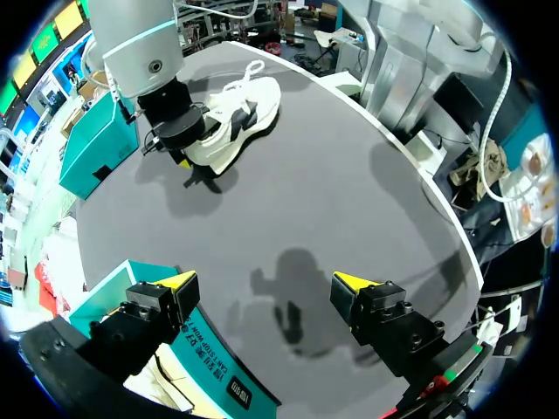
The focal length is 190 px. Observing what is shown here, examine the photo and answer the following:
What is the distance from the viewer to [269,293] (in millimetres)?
305

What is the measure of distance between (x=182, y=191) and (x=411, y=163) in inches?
23.25

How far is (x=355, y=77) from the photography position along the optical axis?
34.88 inches

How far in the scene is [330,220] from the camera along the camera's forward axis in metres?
0.347

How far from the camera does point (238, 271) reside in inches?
12.61

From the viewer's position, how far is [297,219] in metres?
0.351

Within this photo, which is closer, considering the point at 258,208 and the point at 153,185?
the point at 258,208

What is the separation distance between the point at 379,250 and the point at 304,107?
16.30 inches

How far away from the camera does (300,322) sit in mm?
283

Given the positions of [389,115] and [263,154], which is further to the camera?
[389,115]

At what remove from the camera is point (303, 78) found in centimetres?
52.0

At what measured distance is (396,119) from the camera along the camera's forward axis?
24.65 inches

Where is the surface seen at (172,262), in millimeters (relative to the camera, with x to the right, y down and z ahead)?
(-205, 112, 328)

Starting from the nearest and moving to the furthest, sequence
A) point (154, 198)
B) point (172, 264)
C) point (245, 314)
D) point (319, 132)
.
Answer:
point (245, 314) → point (172, 264) → point (154, 198) → point (319, 132)

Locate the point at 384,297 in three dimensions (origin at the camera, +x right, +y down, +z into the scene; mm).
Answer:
(52, 42, 67)

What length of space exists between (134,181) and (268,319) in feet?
1.574

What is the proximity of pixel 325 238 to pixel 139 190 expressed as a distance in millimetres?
463

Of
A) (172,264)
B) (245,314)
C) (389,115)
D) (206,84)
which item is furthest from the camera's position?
(389,115)

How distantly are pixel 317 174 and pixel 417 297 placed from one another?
1.203 ft

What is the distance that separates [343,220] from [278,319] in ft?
0.739

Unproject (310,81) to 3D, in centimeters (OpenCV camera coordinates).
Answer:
(13.0, -43.2, 51.4)

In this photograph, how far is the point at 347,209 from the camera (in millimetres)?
354
